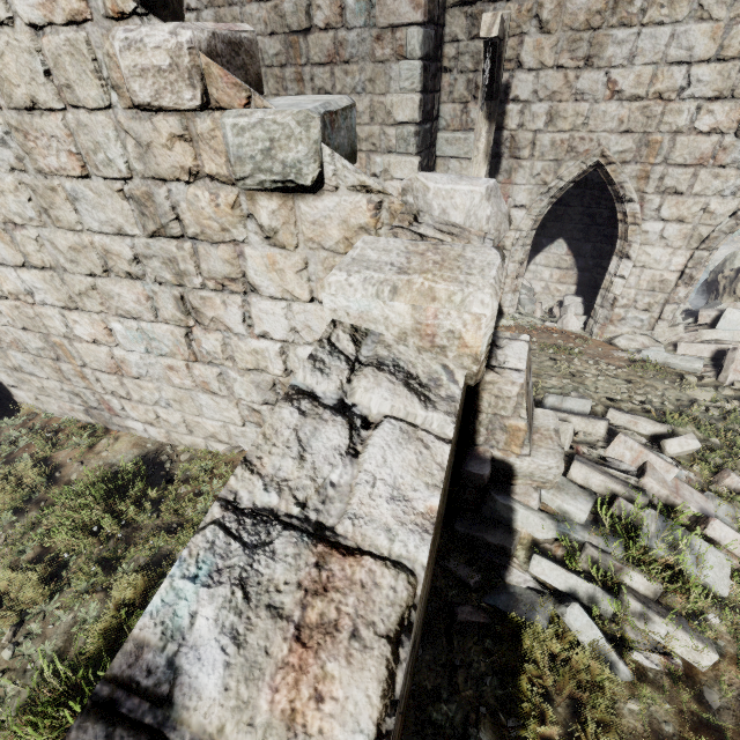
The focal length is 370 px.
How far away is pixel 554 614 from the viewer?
10.7 feet

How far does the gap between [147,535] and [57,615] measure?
969 mm

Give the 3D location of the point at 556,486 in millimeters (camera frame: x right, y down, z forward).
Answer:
(1974, 1229, 3912)

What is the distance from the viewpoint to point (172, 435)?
17.8 ft

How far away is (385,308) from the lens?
1.58 m

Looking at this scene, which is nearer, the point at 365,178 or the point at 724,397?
the point at 365,178

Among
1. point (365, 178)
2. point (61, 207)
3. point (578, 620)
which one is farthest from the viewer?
point (61, 207)

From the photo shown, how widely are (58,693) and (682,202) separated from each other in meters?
9.71

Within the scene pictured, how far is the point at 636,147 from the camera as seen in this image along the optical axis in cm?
586

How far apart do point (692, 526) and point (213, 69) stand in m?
5.63

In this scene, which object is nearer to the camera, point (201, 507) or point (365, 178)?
point (365, 178)

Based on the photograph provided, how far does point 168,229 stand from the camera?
10.7ft

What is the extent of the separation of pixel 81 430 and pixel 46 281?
2.78 m

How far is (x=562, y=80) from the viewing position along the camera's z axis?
5805 mm

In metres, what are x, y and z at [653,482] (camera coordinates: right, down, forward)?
(2.95, 1.17, 3.84)

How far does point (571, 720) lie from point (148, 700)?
3.40 metres

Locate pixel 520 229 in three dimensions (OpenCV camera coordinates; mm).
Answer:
(2952, -2748, 7238)

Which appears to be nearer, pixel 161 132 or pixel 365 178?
pixel 365 178

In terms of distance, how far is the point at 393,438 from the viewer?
51.8 inches

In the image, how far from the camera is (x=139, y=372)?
4699mm

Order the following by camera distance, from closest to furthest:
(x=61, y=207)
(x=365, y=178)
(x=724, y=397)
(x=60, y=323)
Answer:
(x=365, y=178), (x=61, y=207), (x=60, y=323), (x=724, y=397)

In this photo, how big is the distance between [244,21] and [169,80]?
18.6 ft

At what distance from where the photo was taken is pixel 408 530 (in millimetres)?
1116
